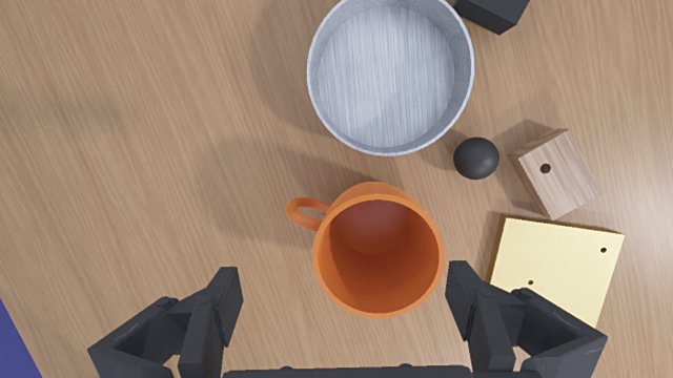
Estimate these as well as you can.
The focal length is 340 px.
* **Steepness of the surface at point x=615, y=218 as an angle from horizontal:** 0 deg
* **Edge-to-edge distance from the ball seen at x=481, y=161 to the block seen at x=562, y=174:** 0.016 metres
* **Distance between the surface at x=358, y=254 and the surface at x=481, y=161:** 0.150 metres
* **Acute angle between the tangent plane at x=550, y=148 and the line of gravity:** 89 deg
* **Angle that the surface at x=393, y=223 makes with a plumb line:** 90 deg
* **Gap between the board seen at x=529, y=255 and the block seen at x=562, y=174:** 0.006 metres
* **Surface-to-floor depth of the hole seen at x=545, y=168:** 0.011 metres
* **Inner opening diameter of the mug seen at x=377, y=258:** 0.090 metres
